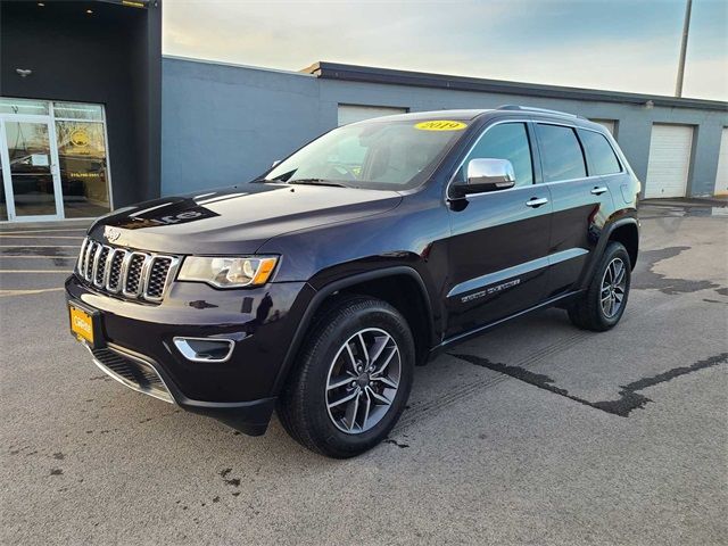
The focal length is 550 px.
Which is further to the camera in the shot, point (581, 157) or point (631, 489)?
point (581, 157)

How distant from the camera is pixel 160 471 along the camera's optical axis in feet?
9.16

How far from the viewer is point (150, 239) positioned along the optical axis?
2.64 meters

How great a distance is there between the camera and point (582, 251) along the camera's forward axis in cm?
461

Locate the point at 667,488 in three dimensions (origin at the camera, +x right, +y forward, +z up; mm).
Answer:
(1486, 2684, -1056)

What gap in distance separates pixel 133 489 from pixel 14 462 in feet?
2.44

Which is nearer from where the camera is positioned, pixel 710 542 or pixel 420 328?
pixel 710 542

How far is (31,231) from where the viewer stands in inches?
463

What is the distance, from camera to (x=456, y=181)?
338 cm

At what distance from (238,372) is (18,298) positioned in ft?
16.0

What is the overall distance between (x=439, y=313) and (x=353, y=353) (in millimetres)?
654

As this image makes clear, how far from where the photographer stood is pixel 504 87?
18281 mm

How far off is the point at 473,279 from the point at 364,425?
1.17 m

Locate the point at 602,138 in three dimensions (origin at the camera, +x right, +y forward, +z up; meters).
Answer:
(2.26, 5.20, 1.28)

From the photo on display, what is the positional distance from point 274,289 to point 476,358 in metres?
2.42

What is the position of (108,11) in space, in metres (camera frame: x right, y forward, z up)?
(-5.63, 12.08, 5.76)

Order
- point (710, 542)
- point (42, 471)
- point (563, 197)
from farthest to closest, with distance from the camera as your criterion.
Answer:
1. point (563, 197)
2. point (42, 471)
3. point (710, 542)

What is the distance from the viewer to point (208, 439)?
311cm

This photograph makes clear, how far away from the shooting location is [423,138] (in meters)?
3.73

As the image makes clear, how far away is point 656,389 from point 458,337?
60.9 inches

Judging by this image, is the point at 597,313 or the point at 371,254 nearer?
the point at 371,254

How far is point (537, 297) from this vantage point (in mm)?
4168

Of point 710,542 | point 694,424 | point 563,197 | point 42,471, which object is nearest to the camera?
point 710,542
